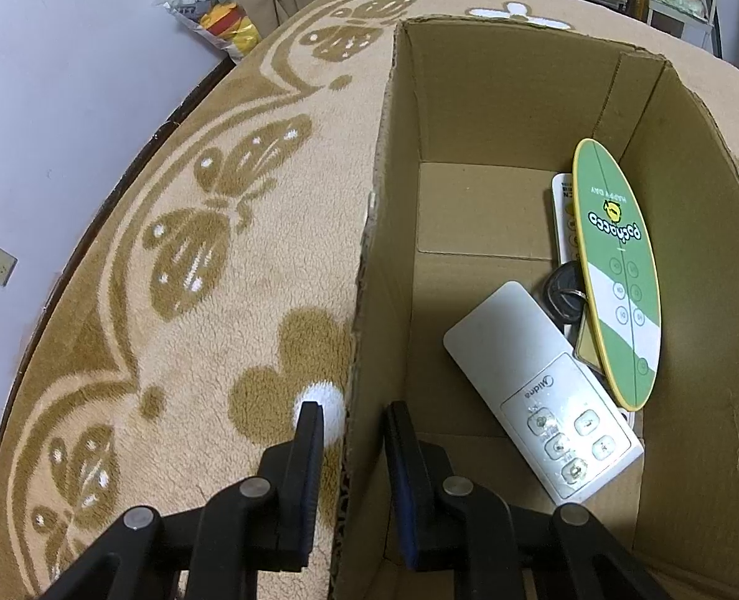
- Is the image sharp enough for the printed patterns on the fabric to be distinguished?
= Yes, the image is sufficiently sharp for the fabric's patterns to be seen clearly.
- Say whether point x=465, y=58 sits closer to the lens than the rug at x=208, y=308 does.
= yep
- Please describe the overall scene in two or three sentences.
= An open cardboard box rests on a beige and brown fabric covering decorated with butterfly and flower motifs. Inside the box are a white remote control, a green oval board and a few other items partly hidden beneath or beside them. Black gripper fingers extend into view from the bottom edge, one on either side of a wall of the box.
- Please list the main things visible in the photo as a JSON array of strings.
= ["cardboard box", "white remote control", "green oval board", "round black object", "patterned fabric covering", "black gripper fingers", "colourful plastic bag", "wall"]
